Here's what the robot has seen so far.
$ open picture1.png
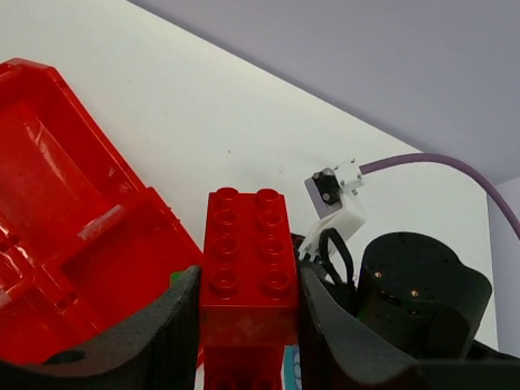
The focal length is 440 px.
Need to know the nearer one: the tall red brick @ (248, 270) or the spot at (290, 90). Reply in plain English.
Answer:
The tall red brick @ (248, 270) is nearer.
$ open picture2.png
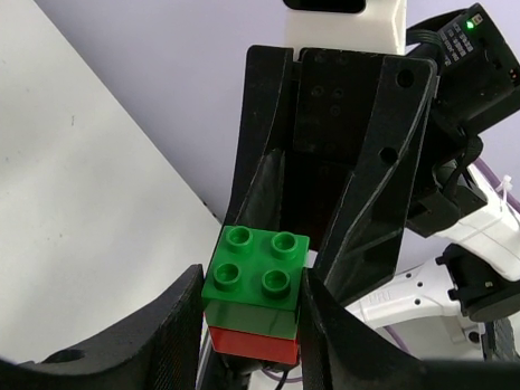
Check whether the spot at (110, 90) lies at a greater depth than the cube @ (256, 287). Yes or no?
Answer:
yes
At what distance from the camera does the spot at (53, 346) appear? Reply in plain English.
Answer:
16.7 inches or so.
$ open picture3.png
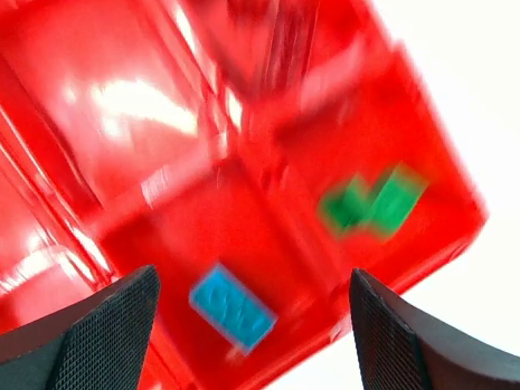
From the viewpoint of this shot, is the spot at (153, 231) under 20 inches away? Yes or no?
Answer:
yes
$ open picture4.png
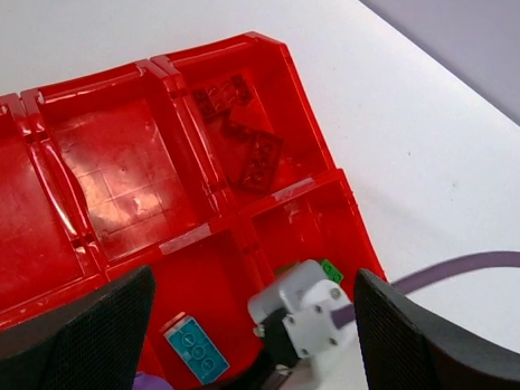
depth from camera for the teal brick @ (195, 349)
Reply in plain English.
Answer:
Depth: 16.3 inches.
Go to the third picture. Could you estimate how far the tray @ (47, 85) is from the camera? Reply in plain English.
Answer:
That's 13.1 inches.
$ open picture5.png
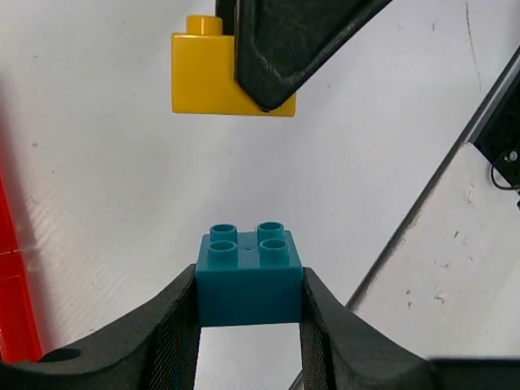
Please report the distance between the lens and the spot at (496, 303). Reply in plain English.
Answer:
Maybe 17.8 inches.
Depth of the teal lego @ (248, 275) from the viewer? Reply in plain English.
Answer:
The teal lego @ (248, 275) sits about 4.9 inches away.
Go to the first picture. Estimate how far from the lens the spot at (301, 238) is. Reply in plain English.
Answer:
About 13.1 inches.
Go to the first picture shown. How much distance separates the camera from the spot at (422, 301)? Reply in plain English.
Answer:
The spot at (422, 301) sits about 8.8 inches away.
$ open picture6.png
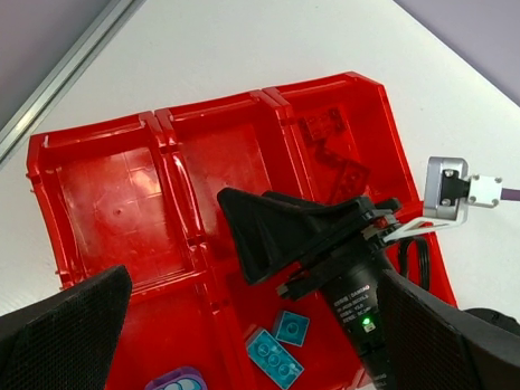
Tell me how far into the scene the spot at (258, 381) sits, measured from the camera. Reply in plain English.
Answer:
Maybe 18.0 inches.
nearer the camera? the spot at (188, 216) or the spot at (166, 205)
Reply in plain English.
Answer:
The spot at (188, 216), it seems.
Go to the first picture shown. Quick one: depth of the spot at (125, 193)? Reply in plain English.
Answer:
The spot at (125, 193) sits about 16.6 inches away.
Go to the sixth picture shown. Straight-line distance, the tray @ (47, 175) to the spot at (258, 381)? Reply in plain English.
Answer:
That's roughly 11.7 inches.
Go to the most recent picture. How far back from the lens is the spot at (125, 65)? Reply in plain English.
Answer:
About 19.6 inches.
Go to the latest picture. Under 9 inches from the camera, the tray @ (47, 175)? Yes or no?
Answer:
no
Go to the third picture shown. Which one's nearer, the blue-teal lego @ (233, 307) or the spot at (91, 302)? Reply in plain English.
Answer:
Closer: the spot at (91, 302)
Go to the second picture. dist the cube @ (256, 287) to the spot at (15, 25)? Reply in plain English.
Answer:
Straight line: 23.7 inches.
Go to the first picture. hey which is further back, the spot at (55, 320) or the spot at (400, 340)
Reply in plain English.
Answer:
Probably the spot at (55, 320).
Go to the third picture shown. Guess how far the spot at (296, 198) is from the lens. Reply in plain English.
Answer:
Approximately 11.0 inches.
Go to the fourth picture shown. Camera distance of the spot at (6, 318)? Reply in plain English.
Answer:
It's roughly 12.5 inches from the lens.
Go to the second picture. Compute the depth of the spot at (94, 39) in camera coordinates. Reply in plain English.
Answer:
27.2 inches.
